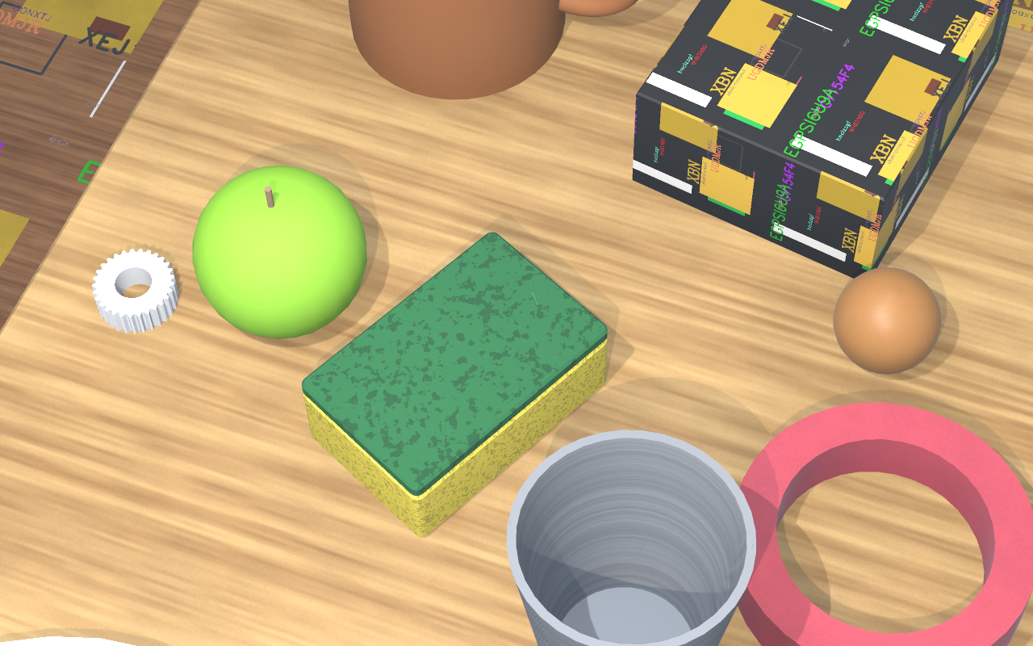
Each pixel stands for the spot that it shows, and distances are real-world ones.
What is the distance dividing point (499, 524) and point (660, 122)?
0.167 metres

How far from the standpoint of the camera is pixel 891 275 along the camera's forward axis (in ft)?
2.662

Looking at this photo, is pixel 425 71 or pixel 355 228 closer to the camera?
pixel 355 228

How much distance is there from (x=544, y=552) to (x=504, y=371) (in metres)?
0.082

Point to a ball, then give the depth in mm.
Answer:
(887,320), 803 mm

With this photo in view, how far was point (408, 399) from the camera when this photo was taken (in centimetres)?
78.6

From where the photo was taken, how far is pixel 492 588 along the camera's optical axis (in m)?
0.788

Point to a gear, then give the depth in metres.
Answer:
[130,275], 0.855 metres

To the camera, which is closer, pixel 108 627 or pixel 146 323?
pixel 108 627

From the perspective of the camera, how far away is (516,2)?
0.869 meters

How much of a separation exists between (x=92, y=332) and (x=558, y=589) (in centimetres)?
21.7

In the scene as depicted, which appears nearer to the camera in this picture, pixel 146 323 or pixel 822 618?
pixel 822 618

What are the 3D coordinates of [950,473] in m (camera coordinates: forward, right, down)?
(0.790, 0.155, 0.054)

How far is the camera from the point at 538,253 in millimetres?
866

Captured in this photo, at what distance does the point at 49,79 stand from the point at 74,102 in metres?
0.033

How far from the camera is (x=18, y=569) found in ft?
2.609

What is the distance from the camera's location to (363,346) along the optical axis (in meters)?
0.799

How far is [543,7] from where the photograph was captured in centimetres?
88.7

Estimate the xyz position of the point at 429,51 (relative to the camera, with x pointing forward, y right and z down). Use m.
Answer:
(0.884, -0.035, -0.109)
